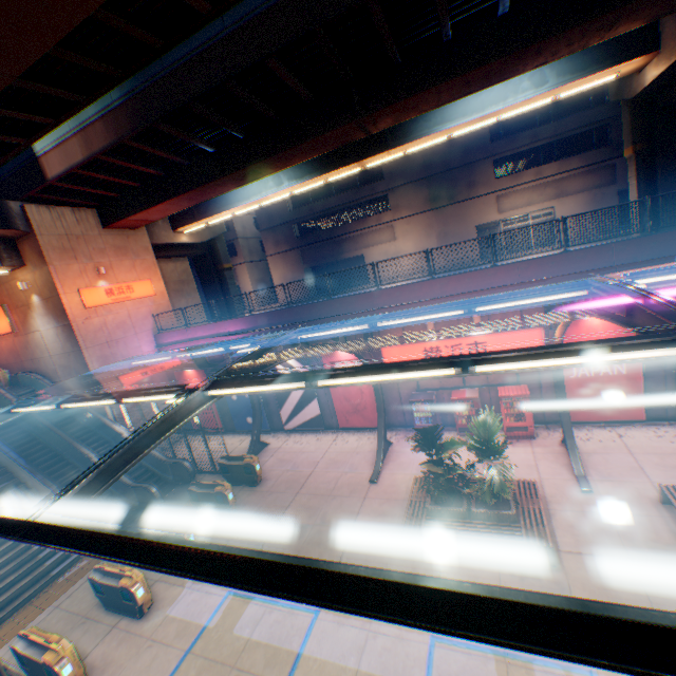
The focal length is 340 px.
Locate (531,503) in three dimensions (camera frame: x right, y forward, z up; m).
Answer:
(6.16, 10.74, -5.25)

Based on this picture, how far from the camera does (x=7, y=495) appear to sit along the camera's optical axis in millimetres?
14172

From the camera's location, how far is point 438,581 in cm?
203

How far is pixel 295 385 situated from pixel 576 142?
3492 cm

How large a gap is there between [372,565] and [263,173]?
1795 centimetres

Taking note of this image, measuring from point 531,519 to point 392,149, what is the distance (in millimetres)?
17568

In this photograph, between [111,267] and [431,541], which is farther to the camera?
[111,267]

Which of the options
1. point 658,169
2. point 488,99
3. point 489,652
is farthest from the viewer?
point 658,169

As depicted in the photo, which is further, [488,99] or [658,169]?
[658,169]

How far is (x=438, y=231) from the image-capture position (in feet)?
108

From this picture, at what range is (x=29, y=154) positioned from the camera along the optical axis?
50.9 feet

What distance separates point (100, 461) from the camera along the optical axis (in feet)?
15.3

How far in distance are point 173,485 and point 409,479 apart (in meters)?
11.8

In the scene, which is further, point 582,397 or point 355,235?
point 355,235

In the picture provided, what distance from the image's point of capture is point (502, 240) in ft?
103

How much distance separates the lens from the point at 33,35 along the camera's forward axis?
6.15 meters

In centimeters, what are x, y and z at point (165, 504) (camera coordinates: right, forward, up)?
(-796, 1557, -766)

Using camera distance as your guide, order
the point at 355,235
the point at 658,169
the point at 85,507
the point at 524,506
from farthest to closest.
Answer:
the point at 355,235
the point at 658,169
the point at 524,506
the point at 85,507

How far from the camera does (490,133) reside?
30.0 meters

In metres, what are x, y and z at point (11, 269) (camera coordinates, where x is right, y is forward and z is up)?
(-17.05, 17.62, 3.55)

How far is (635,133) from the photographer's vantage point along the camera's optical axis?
17.9 m

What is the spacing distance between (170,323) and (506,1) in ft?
75.3

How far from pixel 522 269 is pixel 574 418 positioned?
21.4 ft
